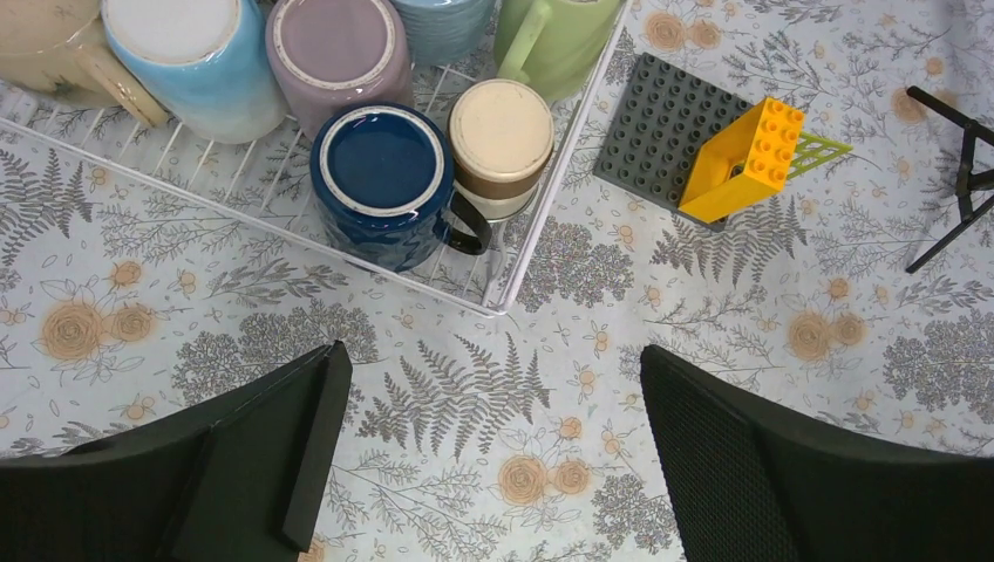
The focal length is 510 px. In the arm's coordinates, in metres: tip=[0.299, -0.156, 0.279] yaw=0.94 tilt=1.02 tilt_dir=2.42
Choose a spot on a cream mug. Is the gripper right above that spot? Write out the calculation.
Cream mug: pixel (60, 63)
Going straight down, the gripper lands at: (447, 353)
Error right in the picture: about -0.237 m
Error up in the picture: about 0.167 m
Picture right, in the arm's axes = (cos(yaw), sin(yaw)) = (cos(0.94), sin(0.94)) = (0.590, 0.808)
Picture up, in the arm's axes = (-sin(yaw), cos(yaw)) = (-0.808, 0.590)
Move = error right * picture right + error up * picture up = -0.237 * (0.590, 0.808) + 0.167 * (-0.808, 0.590) = (-0.275, -0.093) m
New position = tip + move = (0.299, -0.156) + (-0.275, -0.093) = (0.024, -0.249) m
Distance to move = sqrt((-0.275)^2 + (-0.093)^2) = 0.290 m
Lined up (within 0.02 m)? 0.290 >= 0.02, so no
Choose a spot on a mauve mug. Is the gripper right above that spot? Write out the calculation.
Mauve mug: pixel (336, 46)
Going straight down, the gripper lands at: (447, 353)
Error right in the picture: about -0.076 m
Error up in the picture: about 0.179 m
Picture right, in the arm's axes = (cos(yaw), sin(yaw)) = (cos(0.94), sin(0.94)) = (0.590, 0.808)
Picture up, in the arm's axes = (-sin(yaw), cos(yaw)) = (-0.808, 0.590)
Move = error right * picture right + error up * picture up = -0.076 * (0.590, 0.808) + 0.179 * (-0.808, 0.590) = (-0.189, 0.044) m
New position = tip + move = (0.299, -0.156) + (-0.189, 0.044) = (0.110, -0.112) m
Distance to move = sqrt((-0.189)^2 + 0.044^2) = 0.194 m
Lined up (within 0.02 m)? 0.194 >= 0.02, so no
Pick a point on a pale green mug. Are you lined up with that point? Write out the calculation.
Pale green mug: pixel (553, 32)
Going straight down, the gripper lands at: (447, 353)
Error right in the picture: about 0.056 m
Error up in the picture: about 0.201 m
Picture right, in the arm's axes = (cos(yaw), sin(yaw)) = (cos(0.94), sin(0.94)) = (0.590, 0.808)
Picture up, in the arm's axes = (-sin(yaw), cos(yaw)) = (-0.808, 0.590)
Move = error right * picture right + error up * picture up = 0.056 * (0.590, 0.808) + 0.201 * (-0.808, 0.590) = (-0.129, 0.164) m
New position = tip + move = (0.299, -0.156) + (-0.129, 0.164) = (0.170, 0.008) m
Distance to move = sqrt((-0.129)^2 + 0.164^2) = 0.209 m
Lined up (within 0.02 m)? 0.209 >= 0.02, so no
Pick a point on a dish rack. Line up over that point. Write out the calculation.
Dish rack: pixel (246, 180)
Going straight down, the gripper lands at: (447, 353)
Error right in the picture: about -0.166 m
Error up in the picture: about 0.138 m
Picture right, in the arm's axes = (cos(yaw), sin(yaw)) = (cos(0.94), sin(0.94)) = (0.590, 0.808)
Picture up, in the arm's axes = (-sin(yaw), cos(yaw)) = (-0.808, 0.590)
Move = error right * picture right + error up * picture up = -0.166 * (0.590, 0.808) + 0.138 * (-0.808, 0.590) = (-0.209, -0.053) m
New position = tip + move = (0.299, -0.156) + (-0.209, -0.053) = (0.090, -0.209) m
Distance to move = sqrt((-0.209)^2 + (-0.053)^2) = 0.216 m
Lined up already (within 0.02 m)? 0.216 >= 0.02, so no
